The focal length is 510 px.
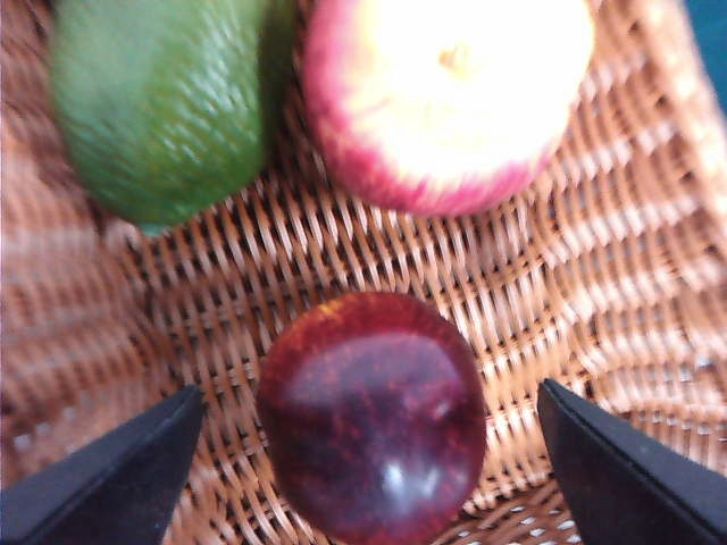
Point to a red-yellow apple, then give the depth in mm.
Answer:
(449, 92), 112 mm

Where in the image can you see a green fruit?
(160, 95)

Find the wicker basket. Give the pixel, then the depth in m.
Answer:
[568, 261], 0.174 m

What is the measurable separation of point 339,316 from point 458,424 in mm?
37

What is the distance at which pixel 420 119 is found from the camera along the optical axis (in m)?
0.111

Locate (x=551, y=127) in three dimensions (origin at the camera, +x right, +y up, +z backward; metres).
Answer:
(0.040, 0.033, -0.117)

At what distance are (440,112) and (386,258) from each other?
0.070 m

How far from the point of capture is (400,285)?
0.175 metres

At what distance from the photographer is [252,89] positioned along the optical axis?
124 millimetres

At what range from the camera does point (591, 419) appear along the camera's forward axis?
99mm

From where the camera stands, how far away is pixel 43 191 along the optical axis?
0.457 ft

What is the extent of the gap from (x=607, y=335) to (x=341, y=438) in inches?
4.07

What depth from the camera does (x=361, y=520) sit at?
0.114 meters

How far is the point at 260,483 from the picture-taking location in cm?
16.6

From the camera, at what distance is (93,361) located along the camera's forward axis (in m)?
0.137

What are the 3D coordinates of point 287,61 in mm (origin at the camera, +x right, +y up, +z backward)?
(-21, 54, -131)

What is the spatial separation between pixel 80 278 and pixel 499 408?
0.451 ft

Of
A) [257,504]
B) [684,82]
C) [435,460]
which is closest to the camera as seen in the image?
[435,460]

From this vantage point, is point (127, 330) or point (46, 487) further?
point (127, 330)

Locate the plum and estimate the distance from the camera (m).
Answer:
(374,421), 0.112 m

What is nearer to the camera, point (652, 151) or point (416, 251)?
point (652, 151)
